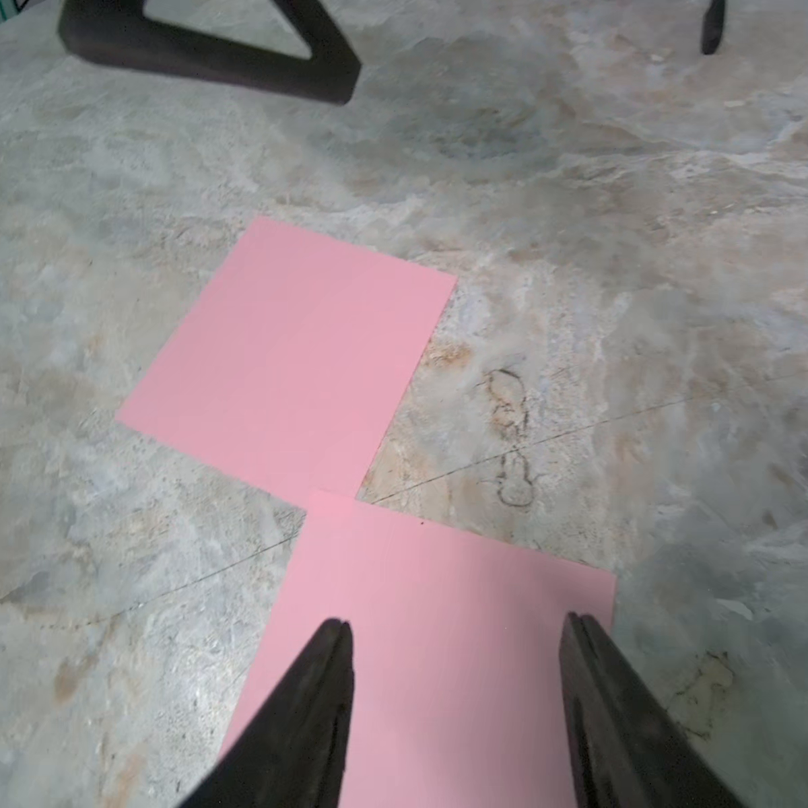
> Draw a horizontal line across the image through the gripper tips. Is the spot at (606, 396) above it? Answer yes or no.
Yes.
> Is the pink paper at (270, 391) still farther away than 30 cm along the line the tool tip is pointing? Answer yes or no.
No.
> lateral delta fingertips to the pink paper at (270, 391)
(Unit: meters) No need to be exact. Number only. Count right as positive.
-0.08
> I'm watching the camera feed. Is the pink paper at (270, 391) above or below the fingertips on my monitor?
Above.
